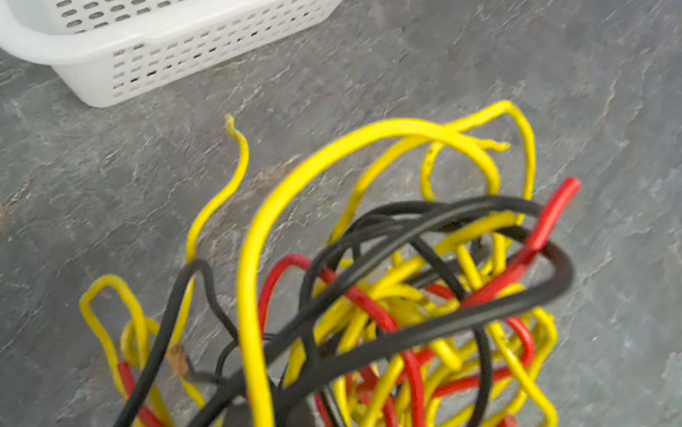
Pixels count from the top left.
is pixel 171,132 closer than 60 cm to the camera
Return a boolean.
true

Please tell me the depth of pixel 246,411 as seen from the camera. (Unit: cm) A rough figure will do.
I'd say 9 cm.

camera to pixel 277,90 distance pls
(Unit: cm) A rough figure will do.
Roughly 35 cm from the viewpoint.

